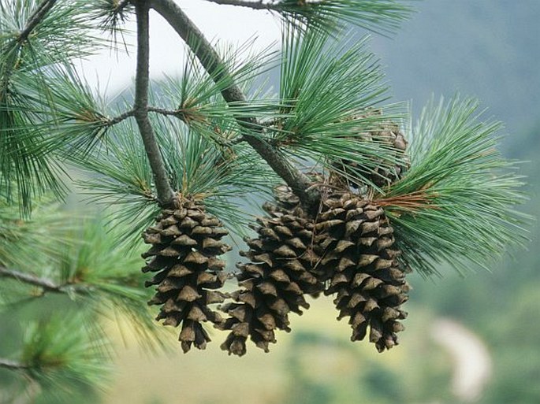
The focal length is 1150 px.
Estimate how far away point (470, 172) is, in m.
1.039
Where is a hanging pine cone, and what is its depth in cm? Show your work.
Position in the image: (273, 276)
Edges: (240, 355), (296, 198)
Span in pixels = sqrt((296 - 240)^2 + (355 - 198)^2) = 167 px
Actual span: about 14.2 cm
Distance from the camera = focal length * actual span / span in pixels = 1150 * 14.2 / 167 = 97.8 cm
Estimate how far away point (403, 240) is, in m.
1.037
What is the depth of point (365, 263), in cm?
95.5
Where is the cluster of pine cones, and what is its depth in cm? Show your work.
Position in the image: (277, 271)
Edges: (145, 271), (400, 266)
Span in pixels = sqrt((400 - 145)^2 + (271 - 266)^2) = 255 px
Actual span: about 21.4 cm
Distance from the camera = focal length * actual span / span in pixels = 1150 * 21.4 / 255 = 96.5 cm
